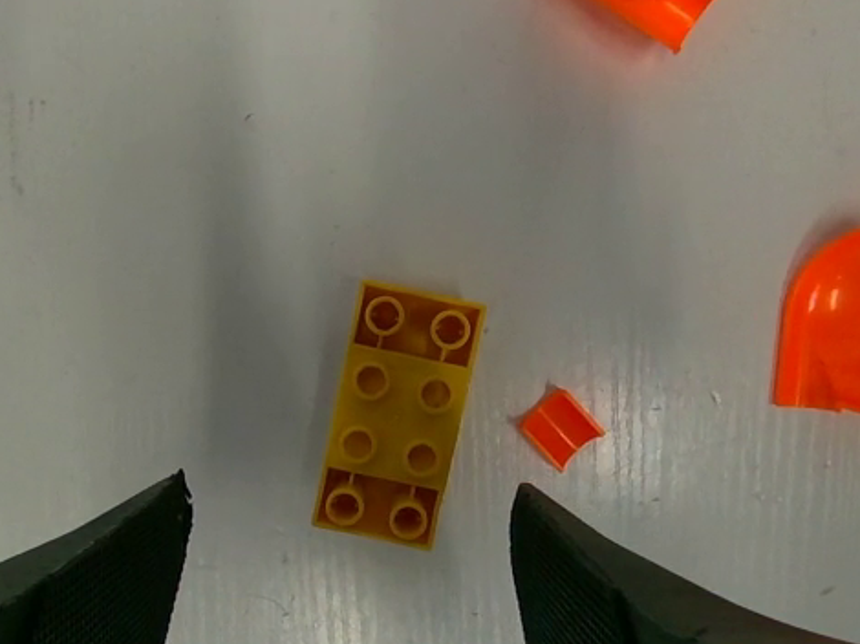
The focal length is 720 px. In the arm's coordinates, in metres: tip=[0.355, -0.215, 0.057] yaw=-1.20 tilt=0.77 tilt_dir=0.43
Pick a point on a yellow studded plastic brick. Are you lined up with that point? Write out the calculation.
Yellow studded plastic brick: pixel (397, 414)
Spot straight below the gripper: (358, 469)
Offset right in the picture ≈ 0.010 m
Offset up in the picture ≈ 0.014 m
Picture right, in the arm's axes = (cos(yaw), sin(yaw)) = (cos(-1.20), sin(-1.20)) = (0.362, -0.932)
Picture up, in the arm's axes = (-sin(yaw), cos(yaw)) = (0.932, 0.362)
Move = offset right × picture right + offset up × picture up = 0.010 × (0.362, -0.932) + 0.014 × (0.932, 0.362) = (0.017, -0.004) m
New position = tip + move = (0.355, -0.215) + (0.017, -0.004) = (0.372, -0.219) m
Length of the move = √(0.017² + (-0.004)²) = 0.017 m
Lined up (within 0.02 m)? 0.017 < 0.02, so yes
